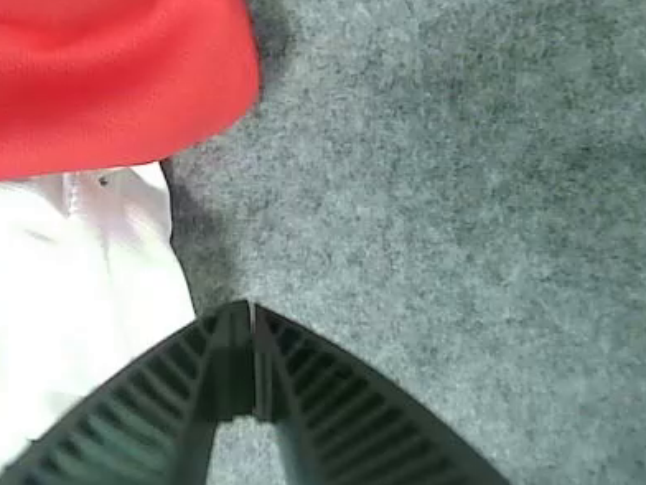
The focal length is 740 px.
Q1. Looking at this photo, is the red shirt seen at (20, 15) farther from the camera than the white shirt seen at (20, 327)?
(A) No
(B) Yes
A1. (A) No

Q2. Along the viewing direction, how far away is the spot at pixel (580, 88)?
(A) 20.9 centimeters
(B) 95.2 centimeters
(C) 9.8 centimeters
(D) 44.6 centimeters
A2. (A) 20.9 centimeters

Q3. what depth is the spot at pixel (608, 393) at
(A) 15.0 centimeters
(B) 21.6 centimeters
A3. (B) 21.6 centimeters

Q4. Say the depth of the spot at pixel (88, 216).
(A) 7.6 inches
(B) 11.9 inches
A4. (A) 7.6 inches

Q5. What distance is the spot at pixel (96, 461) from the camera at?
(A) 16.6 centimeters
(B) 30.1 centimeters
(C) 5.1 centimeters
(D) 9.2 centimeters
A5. (D) 9.2 centimeters

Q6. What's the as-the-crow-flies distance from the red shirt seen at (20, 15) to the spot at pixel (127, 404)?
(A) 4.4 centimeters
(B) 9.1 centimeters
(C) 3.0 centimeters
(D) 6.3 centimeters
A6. (B) 9.1 centimeters

